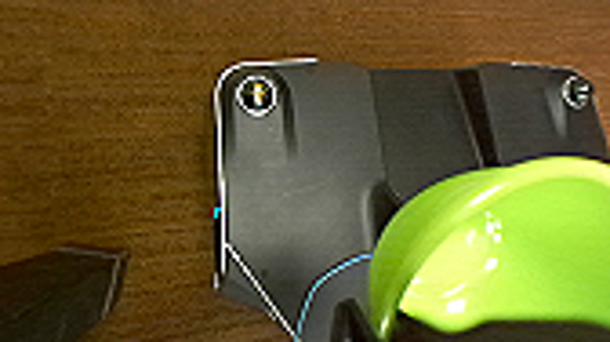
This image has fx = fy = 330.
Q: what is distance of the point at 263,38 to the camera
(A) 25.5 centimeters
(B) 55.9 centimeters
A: B
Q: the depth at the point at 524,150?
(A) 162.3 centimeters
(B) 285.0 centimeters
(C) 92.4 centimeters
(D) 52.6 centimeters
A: D
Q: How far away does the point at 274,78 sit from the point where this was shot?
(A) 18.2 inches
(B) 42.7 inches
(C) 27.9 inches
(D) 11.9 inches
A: A
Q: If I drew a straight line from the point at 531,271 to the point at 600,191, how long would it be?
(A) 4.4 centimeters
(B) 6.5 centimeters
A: A
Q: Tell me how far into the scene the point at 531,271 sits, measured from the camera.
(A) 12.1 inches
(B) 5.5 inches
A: B
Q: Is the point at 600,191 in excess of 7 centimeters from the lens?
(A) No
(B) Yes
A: B
